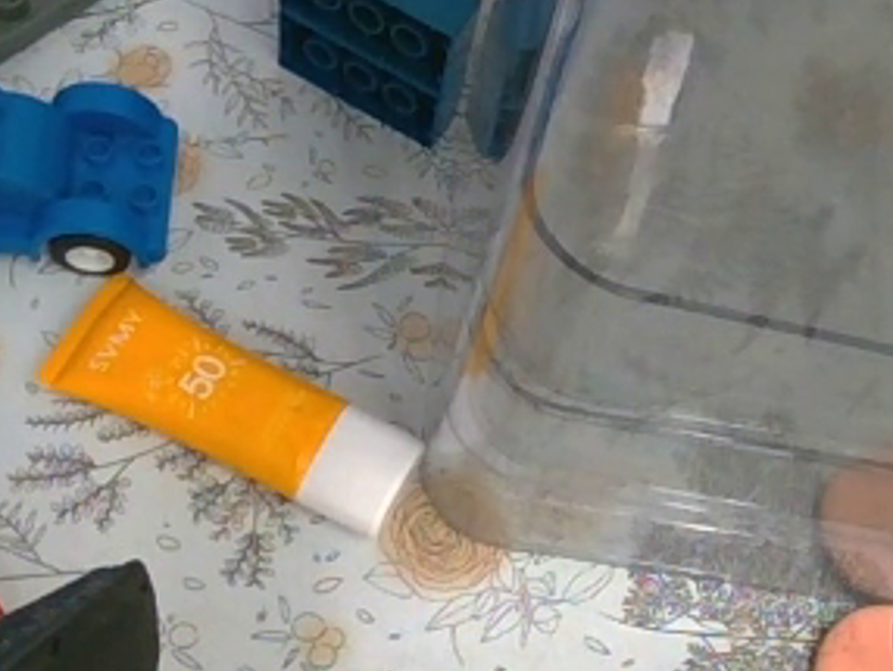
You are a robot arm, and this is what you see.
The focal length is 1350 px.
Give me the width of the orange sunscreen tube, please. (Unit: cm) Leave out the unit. 3.2
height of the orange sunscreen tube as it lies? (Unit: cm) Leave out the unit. 2.4
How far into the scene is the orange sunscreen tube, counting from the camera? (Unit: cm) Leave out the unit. 40.8
